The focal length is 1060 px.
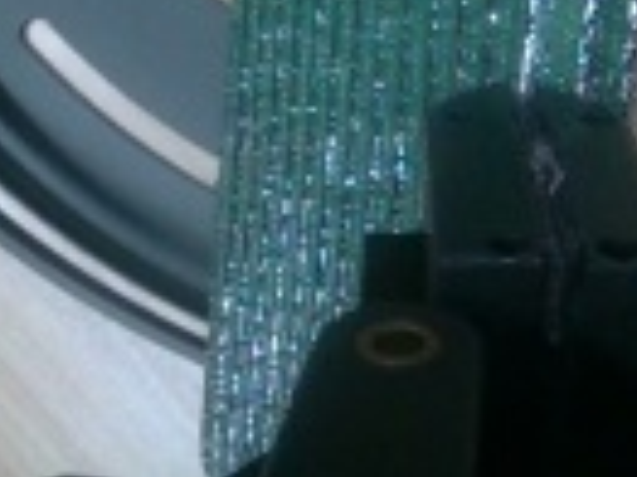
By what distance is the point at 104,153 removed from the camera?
0.263 metres

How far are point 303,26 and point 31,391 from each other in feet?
0.485

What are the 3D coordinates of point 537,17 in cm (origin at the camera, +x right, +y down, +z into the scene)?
(2.4, -2.4, 11.4)

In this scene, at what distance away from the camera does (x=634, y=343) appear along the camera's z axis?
0.079 metres

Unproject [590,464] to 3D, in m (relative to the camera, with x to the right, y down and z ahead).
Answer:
(0.021, 0.017, 0.081)

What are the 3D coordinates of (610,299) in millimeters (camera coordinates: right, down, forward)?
(22, 4, 78)

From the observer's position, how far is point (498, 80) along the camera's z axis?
0.121m

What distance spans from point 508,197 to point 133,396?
7.75 inches

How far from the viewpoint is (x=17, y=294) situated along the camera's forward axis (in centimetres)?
27.2

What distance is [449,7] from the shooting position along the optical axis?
12.7 centimetres

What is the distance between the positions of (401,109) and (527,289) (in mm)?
64

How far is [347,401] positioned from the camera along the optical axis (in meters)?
0.069

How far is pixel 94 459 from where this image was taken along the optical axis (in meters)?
0.274

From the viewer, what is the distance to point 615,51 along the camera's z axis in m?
0.110

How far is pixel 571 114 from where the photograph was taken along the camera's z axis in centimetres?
10.5
